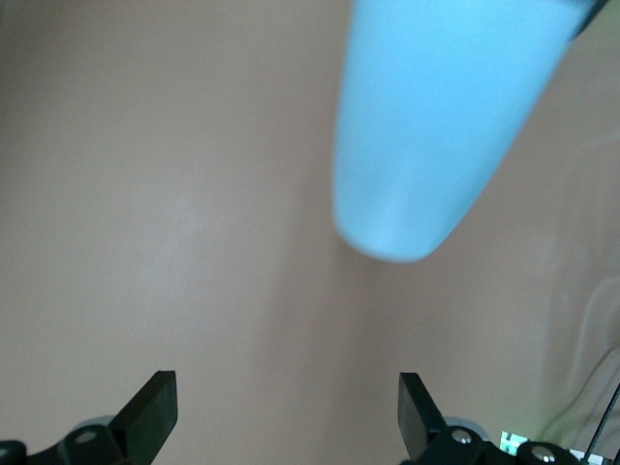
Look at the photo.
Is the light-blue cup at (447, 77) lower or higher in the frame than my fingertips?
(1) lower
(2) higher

2

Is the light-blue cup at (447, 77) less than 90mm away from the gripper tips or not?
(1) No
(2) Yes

1

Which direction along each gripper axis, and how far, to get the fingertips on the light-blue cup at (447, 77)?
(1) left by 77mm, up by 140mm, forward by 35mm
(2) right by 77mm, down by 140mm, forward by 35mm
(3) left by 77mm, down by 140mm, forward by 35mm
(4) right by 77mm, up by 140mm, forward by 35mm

4

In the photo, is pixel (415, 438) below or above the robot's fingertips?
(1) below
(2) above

1

